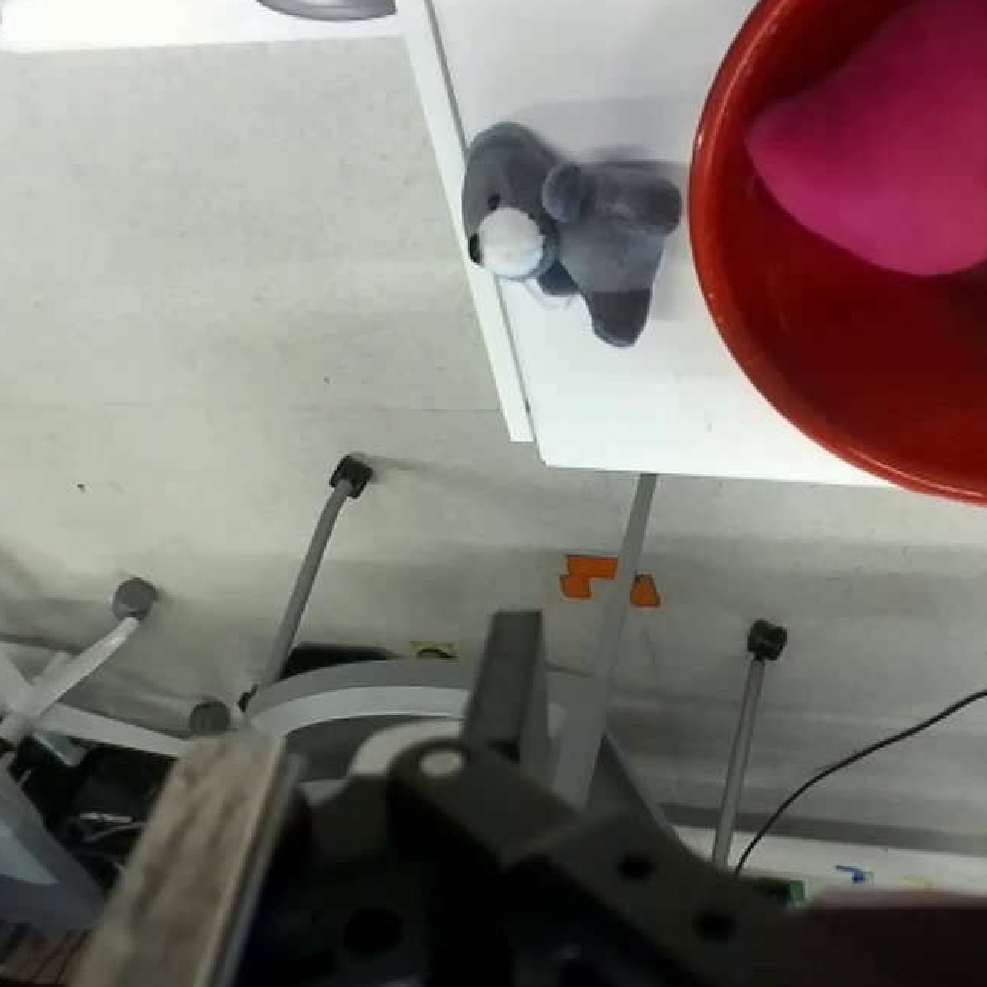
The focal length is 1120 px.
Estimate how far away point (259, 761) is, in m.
0.112
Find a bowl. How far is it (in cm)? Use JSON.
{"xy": [895, 360], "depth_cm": 29.3}
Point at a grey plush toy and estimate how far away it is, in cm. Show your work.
Position in the image: (570, 222)
Edge pixels: (463, 199), (658, 267)
Size in pixels = sqrt((658 - 463)^2 + (267 - 199)^2) = 207 px
Physical size: about 5.5 cm
Distance = focal length * physical size / size in pixels = 1120 * 5.5 / 207 = 29.8 cm
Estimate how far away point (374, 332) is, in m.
1.446
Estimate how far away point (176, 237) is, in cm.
142.1
